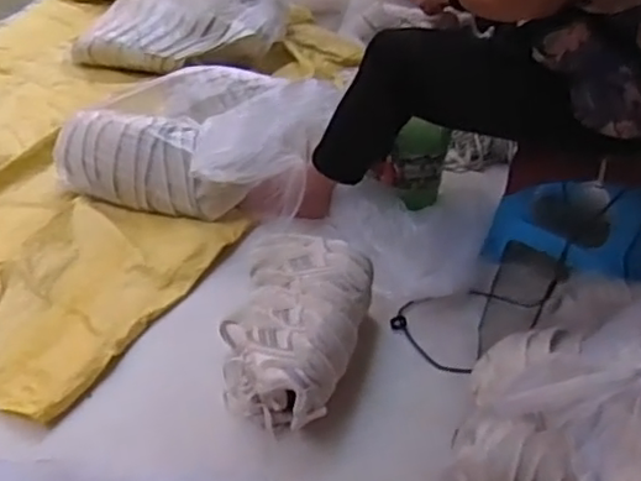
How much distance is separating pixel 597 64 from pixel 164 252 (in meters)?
0.79

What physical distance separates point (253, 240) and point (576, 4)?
670mm

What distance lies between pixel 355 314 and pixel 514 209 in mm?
423

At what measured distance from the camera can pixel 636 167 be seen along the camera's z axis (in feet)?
3.90

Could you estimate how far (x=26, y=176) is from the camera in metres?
1.53

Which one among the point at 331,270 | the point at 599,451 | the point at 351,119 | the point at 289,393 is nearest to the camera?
the point at 599,451

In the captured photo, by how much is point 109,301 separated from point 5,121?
0.67 meters

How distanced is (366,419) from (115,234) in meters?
0.59

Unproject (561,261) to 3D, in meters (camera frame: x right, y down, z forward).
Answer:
(0.405, 0.035, 1.241)

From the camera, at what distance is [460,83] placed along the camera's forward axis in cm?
121.3

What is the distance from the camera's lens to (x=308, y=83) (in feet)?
4.91

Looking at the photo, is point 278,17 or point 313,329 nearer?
point 313,329

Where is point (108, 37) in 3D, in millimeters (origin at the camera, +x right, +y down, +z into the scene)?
(-526, -503, 1893)

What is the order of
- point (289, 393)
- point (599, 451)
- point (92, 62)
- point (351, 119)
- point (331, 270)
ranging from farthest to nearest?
point (92, 62) > point (351, 119) > point (331, 270) > point (289, 393) > point (599, 451)

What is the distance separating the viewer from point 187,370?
1.19 m

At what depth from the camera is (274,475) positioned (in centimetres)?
104.6

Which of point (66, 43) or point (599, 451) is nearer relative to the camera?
point (599, 451)

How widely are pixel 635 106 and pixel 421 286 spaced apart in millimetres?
463

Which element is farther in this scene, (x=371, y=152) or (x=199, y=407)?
(x=371, y=152)

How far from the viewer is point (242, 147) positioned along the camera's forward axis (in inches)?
54.58

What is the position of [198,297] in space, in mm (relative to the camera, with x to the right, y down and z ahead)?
(-208, 97, 1297)

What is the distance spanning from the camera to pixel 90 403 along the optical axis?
3.734ft

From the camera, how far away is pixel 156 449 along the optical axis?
105.0 cm
